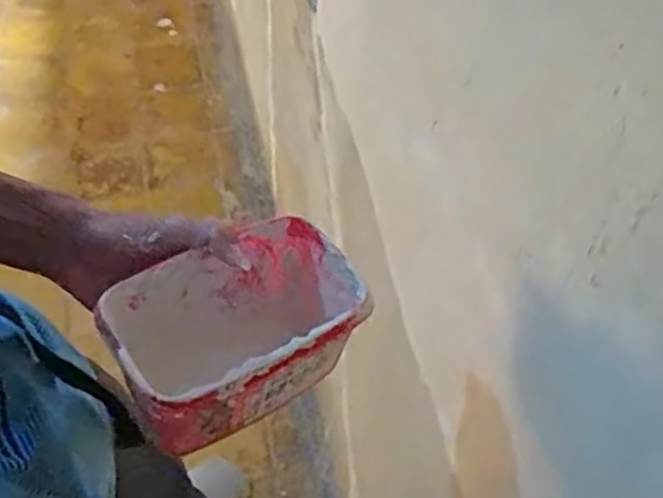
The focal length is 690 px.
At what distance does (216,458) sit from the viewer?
1472mm

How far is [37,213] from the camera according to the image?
44.7 cm

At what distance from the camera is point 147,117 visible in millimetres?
2106

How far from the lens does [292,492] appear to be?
1.44 meters

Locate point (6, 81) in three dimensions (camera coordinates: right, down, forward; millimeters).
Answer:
(-1034, -532, 2180)

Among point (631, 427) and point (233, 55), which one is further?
point (233, 55)

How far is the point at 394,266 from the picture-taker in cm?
71.7

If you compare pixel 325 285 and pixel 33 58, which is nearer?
pixel 325 285

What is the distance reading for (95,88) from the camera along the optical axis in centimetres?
217.6

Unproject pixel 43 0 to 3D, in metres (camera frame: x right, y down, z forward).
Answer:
(-1.028, -0.885, 2.447)

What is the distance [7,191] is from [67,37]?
2133mm

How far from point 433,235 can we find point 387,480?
721mm

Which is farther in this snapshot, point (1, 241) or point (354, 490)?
point (354, 490)

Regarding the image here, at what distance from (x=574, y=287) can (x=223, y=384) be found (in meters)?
0.20

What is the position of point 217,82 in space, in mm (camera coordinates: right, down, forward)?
(-361, -525, 2173)

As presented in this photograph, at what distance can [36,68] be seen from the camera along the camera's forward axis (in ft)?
7.22

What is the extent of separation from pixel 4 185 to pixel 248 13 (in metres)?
1.96

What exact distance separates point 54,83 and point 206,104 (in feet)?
1.65

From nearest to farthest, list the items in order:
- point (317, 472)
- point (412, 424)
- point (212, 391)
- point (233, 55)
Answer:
point (212, 391) → point (412, 424) → point (317, 472) → point (233, 55)

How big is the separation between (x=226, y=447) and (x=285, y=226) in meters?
1.11

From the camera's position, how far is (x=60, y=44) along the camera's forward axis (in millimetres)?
2268

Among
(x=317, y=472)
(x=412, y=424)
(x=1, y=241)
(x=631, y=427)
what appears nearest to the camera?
(x=631, y=427)

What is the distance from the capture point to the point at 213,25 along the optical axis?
7.643 ft
